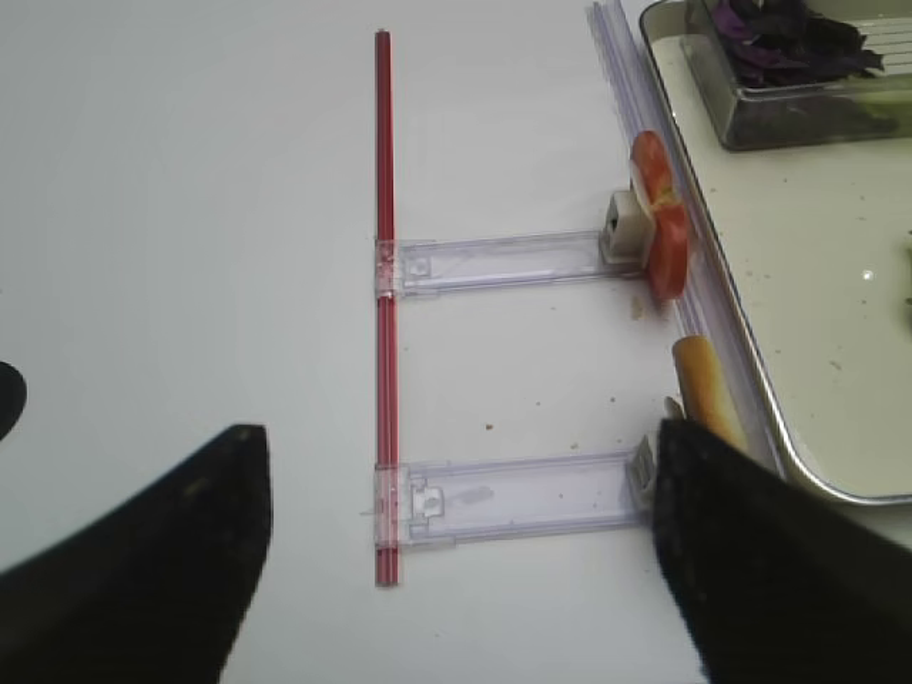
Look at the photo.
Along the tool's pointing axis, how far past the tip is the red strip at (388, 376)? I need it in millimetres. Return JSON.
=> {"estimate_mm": 229}
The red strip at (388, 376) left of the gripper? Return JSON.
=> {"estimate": true}
